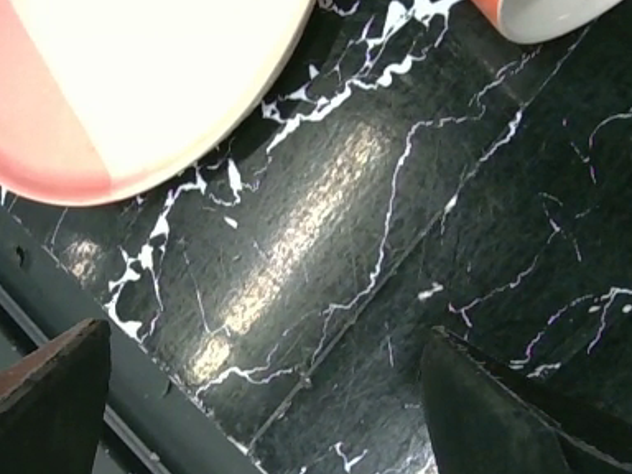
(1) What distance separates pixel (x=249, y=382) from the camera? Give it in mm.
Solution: 236
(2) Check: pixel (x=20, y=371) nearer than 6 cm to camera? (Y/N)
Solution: N
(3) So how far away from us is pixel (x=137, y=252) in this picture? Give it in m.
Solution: 0.255
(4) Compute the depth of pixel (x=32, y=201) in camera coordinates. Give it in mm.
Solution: 276
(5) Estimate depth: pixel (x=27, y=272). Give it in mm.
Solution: 285
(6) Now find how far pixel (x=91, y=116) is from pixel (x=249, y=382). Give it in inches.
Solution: 4.9
